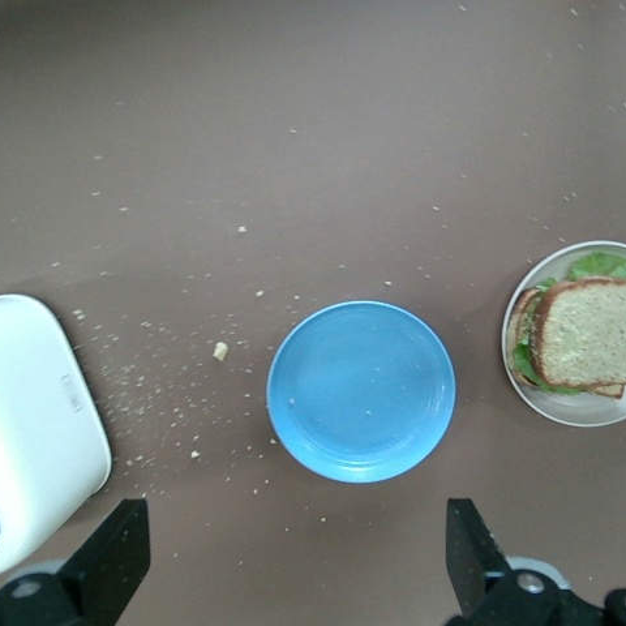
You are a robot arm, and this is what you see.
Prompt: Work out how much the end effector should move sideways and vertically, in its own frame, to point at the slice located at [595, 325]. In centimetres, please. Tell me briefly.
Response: It's 26.1cm to the right and 2.8cm up.

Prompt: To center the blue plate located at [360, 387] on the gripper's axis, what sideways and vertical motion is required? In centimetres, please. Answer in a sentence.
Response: It's 4.1cm to the right and 4.6cm down in the gripper's frame.

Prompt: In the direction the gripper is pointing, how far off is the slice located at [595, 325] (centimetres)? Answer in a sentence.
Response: Measured along the approach axis, the fingertips are short of the slice located at [595, 325] by 31.9cm.

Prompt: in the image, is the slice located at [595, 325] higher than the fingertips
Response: Yes.

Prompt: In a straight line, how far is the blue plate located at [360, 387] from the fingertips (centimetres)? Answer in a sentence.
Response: The blue plate located at [360, 387] sits 38.5cm from the gripper's fingertips.

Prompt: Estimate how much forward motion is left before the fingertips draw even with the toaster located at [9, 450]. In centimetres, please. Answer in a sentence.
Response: Measured along the approach axis, the fingertips are short of the toaster located at [9, 450] by 23.0cm.

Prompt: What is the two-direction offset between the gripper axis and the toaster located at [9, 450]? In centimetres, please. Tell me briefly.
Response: Go 24.7cm to the left and 6.4cm down.

